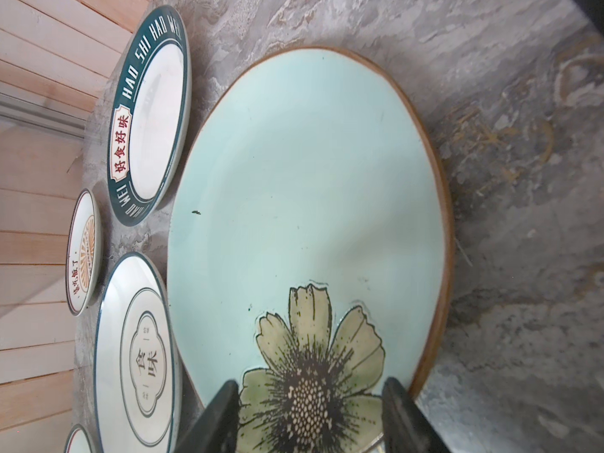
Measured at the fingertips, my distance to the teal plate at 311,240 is 0.070 metres.
